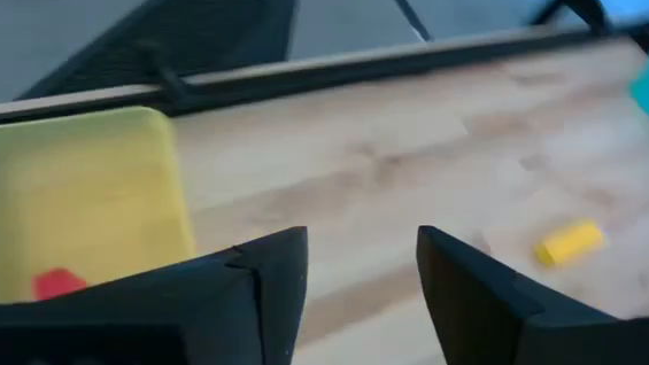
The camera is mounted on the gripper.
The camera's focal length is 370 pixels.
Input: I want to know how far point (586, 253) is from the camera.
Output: Measured from the camera, point (586, 253) is 0.375 metres away.
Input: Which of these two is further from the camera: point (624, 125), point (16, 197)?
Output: Comparing point (16, 197) and point (624, 125), the more distant object is point (624, 125).
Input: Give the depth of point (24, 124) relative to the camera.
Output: Relative to the camera, point (24, 124) sits at a depth of 0.245 metres.
